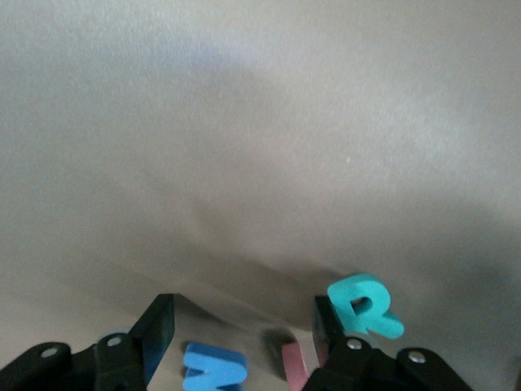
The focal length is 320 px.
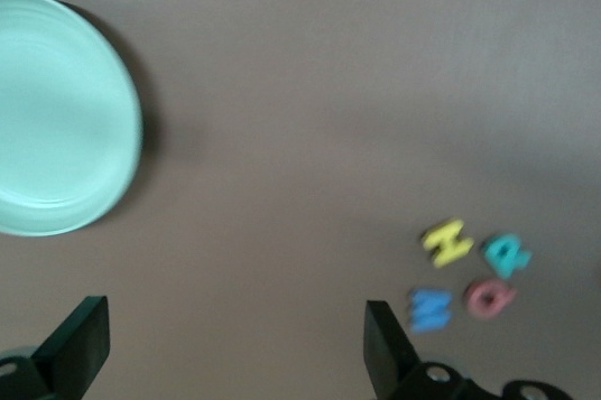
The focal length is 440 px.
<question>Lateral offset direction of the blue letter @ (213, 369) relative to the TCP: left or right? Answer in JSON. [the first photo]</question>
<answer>{"result": "left"}</answer>
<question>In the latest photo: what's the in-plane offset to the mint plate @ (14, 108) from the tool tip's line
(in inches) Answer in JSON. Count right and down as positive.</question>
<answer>{"right_in": -7.8, "down_in": -3.4}</answer>
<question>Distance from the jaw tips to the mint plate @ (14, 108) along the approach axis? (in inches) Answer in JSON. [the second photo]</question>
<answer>{"result_in": 8.0}</answer>
